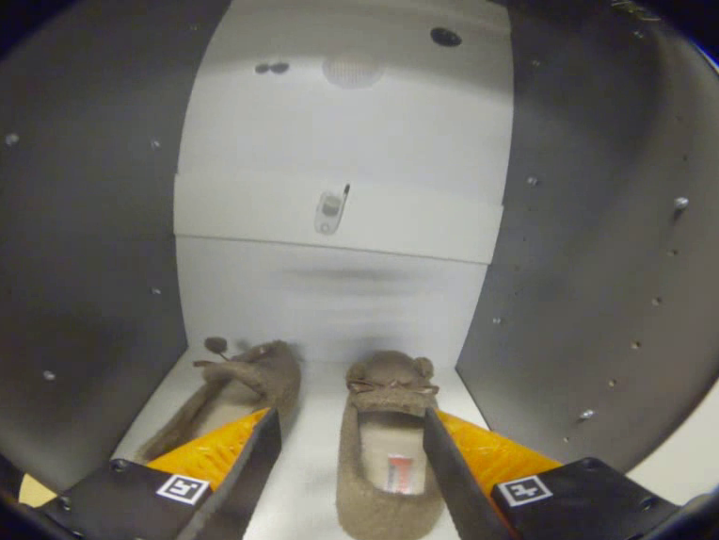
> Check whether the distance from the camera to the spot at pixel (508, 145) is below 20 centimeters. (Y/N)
N
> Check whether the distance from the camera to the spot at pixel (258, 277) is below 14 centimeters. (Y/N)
N
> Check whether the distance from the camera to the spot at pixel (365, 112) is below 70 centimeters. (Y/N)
Y
